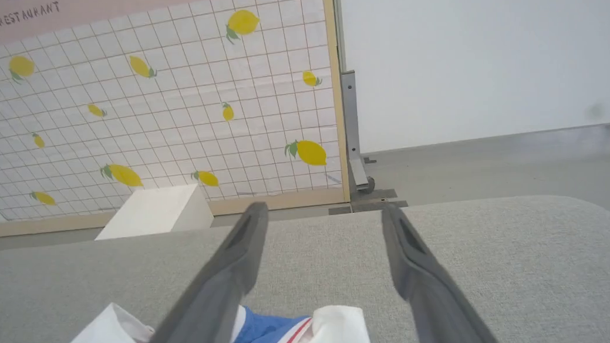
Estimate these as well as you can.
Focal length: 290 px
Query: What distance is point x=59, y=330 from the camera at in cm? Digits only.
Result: 28.3
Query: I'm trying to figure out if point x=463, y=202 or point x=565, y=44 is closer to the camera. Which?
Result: point x=463, y=202
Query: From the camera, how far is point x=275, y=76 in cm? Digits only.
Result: 73.5
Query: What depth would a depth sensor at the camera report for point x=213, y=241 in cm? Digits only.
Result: 37.6
